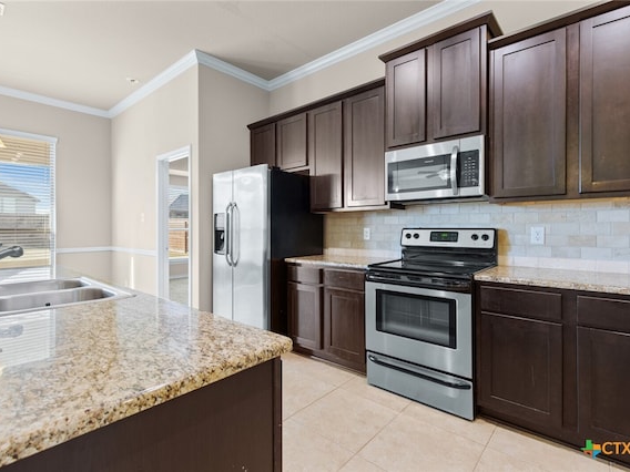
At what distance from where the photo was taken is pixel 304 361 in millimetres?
3128

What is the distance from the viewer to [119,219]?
523 centimetres

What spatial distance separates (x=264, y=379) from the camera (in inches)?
34.1

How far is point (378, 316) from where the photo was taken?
2.57 m

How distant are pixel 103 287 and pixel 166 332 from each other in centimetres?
106

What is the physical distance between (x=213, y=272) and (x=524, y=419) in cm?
294

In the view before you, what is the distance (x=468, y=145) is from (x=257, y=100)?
2792 mm

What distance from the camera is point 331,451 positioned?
1.88m

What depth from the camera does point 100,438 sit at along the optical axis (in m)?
0.61

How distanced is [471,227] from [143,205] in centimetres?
403

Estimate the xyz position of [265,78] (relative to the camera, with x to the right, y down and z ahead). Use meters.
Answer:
(-0.60, -1.94, 4.24)

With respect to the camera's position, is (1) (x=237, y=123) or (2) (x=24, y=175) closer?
(1) (x=237, y=123)

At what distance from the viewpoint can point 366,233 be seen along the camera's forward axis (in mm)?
3404

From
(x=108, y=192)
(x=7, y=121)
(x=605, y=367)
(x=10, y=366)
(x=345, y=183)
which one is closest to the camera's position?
(x=10, y=366)

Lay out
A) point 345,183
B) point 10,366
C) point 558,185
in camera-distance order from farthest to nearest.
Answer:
point 345,183
point 558,185
point 10,366

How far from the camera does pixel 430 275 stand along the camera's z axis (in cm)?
227

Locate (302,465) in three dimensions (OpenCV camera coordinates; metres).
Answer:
(-0.06, 1.18, 1.78)

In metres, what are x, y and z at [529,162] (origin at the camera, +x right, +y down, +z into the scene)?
(1.38, -0.47, 2.18)

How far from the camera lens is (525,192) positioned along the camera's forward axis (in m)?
2.20

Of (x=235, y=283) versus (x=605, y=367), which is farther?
(x=235, y=283)

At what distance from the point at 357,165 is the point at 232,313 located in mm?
1888

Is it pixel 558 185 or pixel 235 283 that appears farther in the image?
pixel 235 283

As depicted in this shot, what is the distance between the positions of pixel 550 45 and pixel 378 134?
4.21ft
